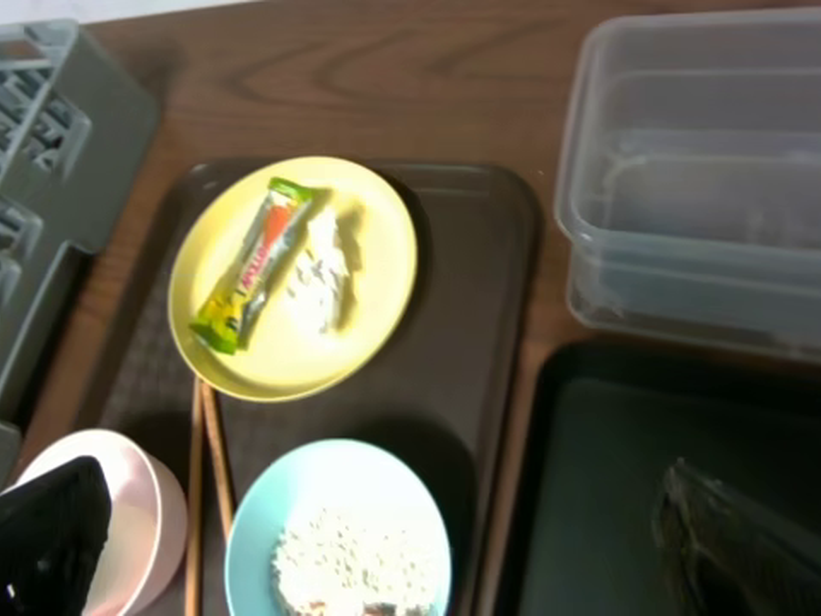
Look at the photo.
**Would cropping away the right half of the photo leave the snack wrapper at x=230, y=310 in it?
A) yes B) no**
A)

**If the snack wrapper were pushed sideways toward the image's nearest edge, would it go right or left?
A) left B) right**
A)

